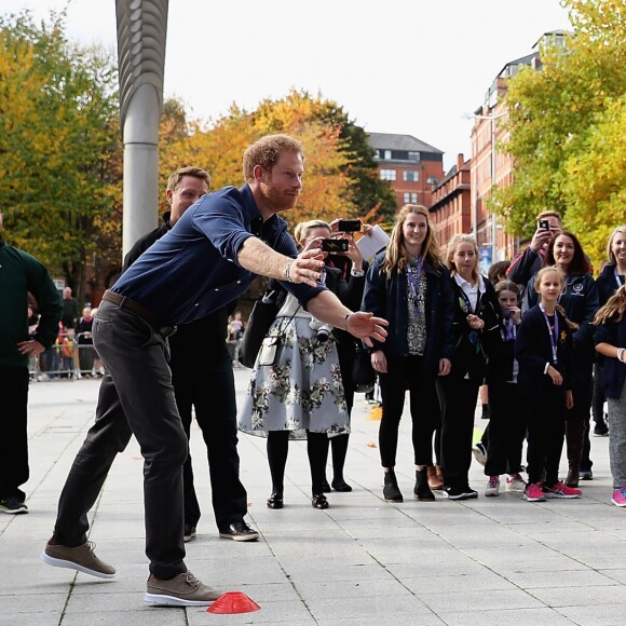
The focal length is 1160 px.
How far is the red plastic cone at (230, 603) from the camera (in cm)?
517.6
